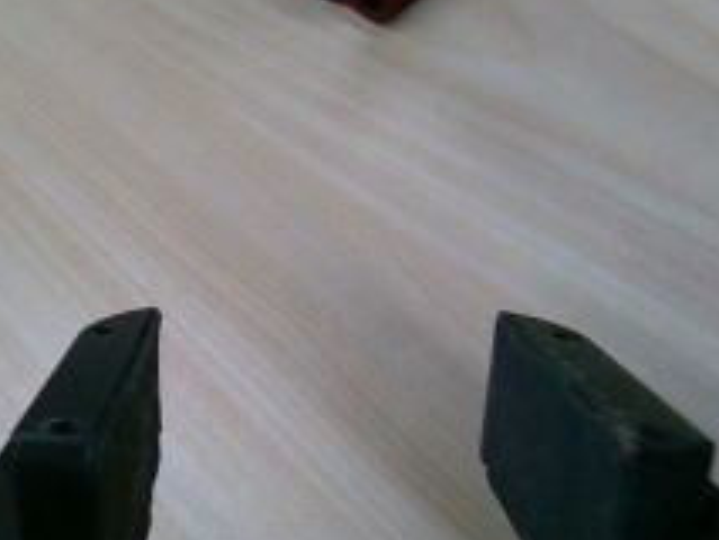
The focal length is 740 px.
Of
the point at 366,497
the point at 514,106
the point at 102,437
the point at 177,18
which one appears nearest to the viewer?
the point at 102,437

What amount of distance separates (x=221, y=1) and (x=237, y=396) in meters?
0.11

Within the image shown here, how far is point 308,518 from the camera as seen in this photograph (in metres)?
0.15

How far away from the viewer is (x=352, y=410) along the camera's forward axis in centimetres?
15.7

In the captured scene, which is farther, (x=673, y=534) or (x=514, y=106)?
(x=514, y=106)

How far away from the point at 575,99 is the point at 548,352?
0.09 metres

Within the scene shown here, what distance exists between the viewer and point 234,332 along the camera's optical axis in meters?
0.17

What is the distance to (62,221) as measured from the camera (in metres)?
0.19

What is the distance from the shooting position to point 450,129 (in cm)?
17.3

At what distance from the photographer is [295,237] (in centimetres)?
17.3

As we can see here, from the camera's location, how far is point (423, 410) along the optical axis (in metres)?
0.15

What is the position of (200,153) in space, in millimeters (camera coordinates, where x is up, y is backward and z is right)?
(30, -186, -41)

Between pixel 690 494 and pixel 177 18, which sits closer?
pixel 690 494

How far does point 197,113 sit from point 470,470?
112 millimetres

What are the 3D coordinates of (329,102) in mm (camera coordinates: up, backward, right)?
(41, -183, -8)

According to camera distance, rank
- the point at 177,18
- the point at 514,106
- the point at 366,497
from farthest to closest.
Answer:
1. the point at 177,18
2. the point at 514,106
3. the point at 366,497

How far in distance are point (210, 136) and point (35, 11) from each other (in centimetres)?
8.0

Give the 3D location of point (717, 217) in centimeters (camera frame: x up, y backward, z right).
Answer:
(1.0, -15.6, 6.9)

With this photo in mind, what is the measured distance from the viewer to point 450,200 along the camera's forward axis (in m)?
0.17

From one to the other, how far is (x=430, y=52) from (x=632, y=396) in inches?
4.71

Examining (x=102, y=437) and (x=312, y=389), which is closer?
(x=102, y=437)

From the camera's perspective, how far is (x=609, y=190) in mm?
162
